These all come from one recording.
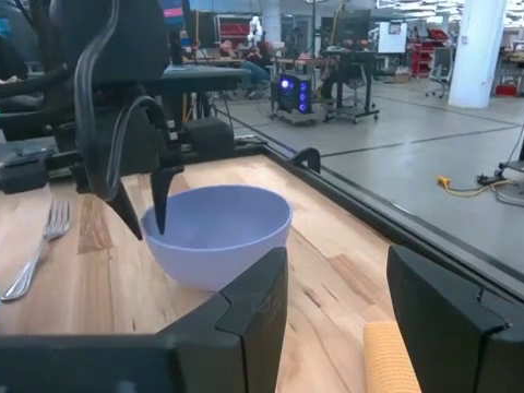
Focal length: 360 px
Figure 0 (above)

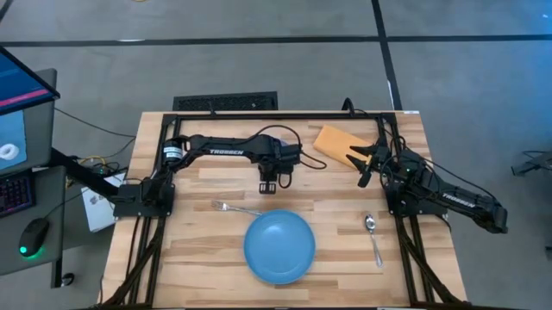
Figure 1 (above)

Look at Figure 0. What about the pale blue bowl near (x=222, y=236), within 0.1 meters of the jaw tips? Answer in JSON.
{"result": false}
